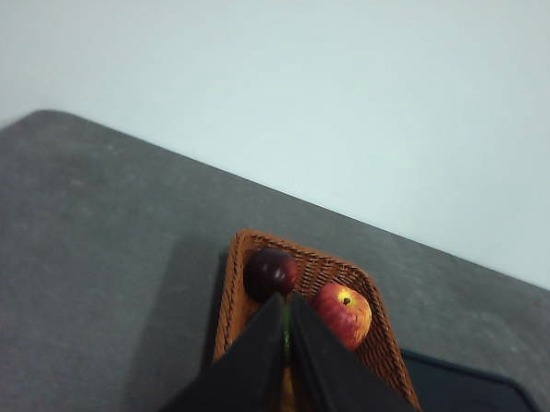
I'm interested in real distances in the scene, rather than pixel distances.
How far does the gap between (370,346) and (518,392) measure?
0.269 meters

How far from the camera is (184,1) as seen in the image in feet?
2.143

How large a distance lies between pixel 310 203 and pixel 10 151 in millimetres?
500

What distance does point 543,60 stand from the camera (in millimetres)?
712

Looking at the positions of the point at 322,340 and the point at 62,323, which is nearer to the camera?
the point at 322,340

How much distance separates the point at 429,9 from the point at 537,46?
204 millimetres

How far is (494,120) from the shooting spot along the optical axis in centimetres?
76.1

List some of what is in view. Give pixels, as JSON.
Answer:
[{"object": "basket", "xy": [307, 293]}]

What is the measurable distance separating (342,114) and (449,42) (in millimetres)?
209

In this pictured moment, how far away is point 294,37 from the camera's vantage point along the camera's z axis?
2.249ft

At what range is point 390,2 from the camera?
66.6 centimetres

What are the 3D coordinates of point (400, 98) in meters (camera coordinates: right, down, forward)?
(0.222, -0.191, 0.738)

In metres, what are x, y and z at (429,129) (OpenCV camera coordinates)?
(0.284, -0.140, 0.766)

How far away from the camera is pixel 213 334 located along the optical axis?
43.7 centimetres

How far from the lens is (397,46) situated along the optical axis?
698 mm

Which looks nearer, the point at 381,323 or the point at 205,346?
the point at 205,346

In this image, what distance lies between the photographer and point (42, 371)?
13.17 inches
